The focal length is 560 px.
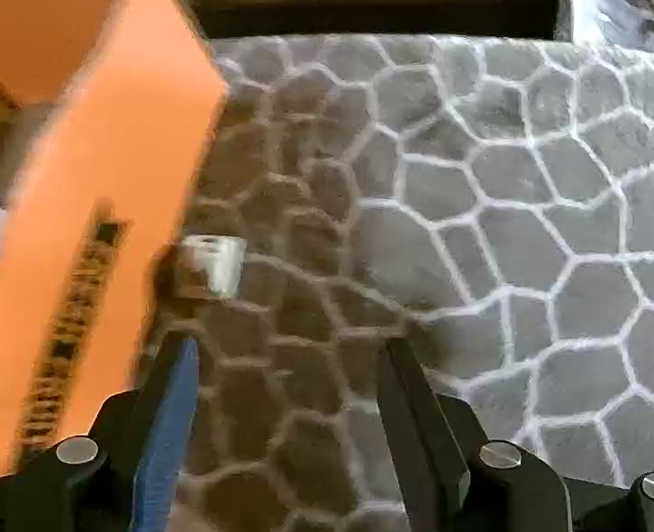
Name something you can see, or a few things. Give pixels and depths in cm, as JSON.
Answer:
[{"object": "small white adapter", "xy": [212, 268], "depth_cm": 21.7}, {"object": "grey honeycomb-patterned blanket", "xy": [613, 255], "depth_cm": 18.6}]

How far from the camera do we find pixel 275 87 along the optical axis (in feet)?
0.823

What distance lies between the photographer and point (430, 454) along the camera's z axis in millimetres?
82

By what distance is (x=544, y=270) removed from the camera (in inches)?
7.52

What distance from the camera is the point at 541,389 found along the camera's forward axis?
176 mm

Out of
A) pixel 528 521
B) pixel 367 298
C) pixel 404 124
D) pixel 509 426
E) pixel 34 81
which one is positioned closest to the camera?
pixel 528 521

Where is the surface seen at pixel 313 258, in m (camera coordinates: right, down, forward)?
(-0.005, -0.003, 0.213)

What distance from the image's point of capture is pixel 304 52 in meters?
0.255

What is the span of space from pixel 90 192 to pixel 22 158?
5.74 inches

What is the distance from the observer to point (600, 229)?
191 mm

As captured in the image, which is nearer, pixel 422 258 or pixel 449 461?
pixel 449 461

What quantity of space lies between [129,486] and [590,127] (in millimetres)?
212

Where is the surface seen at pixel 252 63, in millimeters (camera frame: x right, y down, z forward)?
(-36, -100, 261)

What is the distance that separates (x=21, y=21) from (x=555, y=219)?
0.258 metres

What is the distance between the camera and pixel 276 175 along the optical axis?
0.762 feet

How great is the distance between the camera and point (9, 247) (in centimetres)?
13.6

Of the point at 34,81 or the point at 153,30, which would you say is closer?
the point at 153,30

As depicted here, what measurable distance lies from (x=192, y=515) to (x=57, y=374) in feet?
0.231
